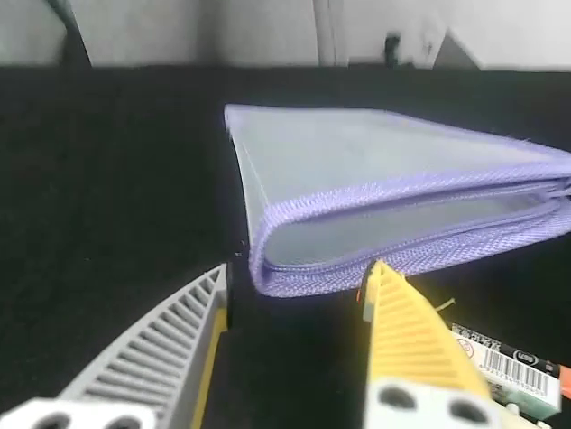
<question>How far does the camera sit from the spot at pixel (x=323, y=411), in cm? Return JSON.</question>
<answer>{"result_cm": 19.8}</answer>
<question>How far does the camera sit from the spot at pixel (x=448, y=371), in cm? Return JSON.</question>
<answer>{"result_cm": 8.8}</answer>
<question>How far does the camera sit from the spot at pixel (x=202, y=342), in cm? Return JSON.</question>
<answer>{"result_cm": 10.0}</answer>
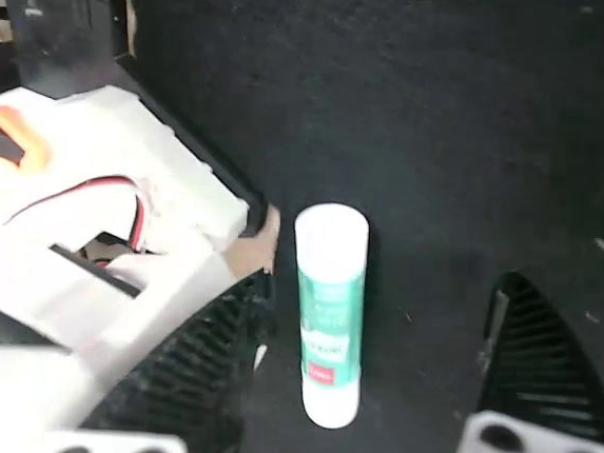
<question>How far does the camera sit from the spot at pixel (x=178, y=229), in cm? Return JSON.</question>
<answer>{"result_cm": 14.1}</answer>
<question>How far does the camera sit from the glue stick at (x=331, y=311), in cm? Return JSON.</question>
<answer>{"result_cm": 14.2}</answer>
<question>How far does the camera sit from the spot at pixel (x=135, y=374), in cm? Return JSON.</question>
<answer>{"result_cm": 9.3}</answer>
